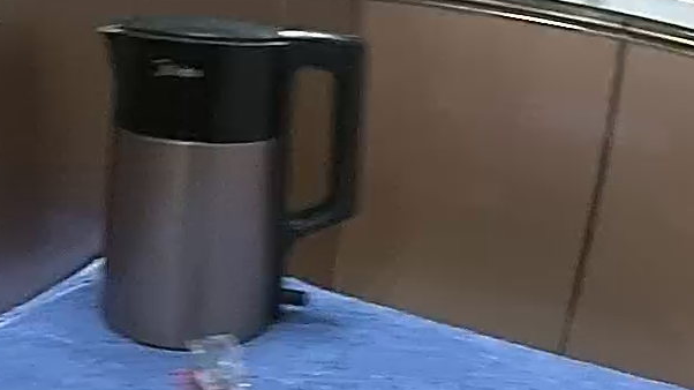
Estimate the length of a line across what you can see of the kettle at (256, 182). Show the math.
True span ≈ 19.2 cm
Edge pixels: (107, 182), (356, 182)
Span in the image = 356 - 107 = 249 px
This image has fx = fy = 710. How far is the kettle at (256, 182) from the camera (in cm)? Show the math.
Distance from the camera = focal length · true span / span in the image = 710 · 19.2 / 249 = 54.7 cm
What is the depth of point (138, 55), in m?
0.475
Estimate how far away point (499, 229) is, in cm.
118.4
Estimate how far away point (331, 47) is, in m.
0.503
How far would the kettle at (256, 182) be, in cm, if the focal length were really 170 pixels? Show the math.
Distance from the camera = focal length · true span / span in the image = 170 · 19.2 / 249 = 13.1 cm
